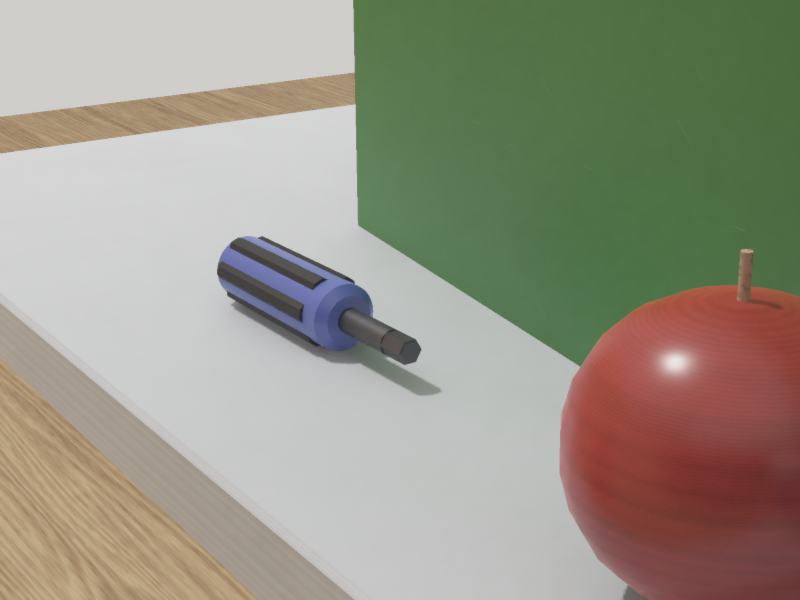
The distance of the screwdriver near (307, 298) from the point at (346, 101) is about 456.2 cm.
Between the point at (346, 101) and the screwdriver near (307, 298), the nearer to the camera turns out to be the screwdriver near (307, 298).
The camera sees the point at (528, 253) at a depth of 45.1 cm.
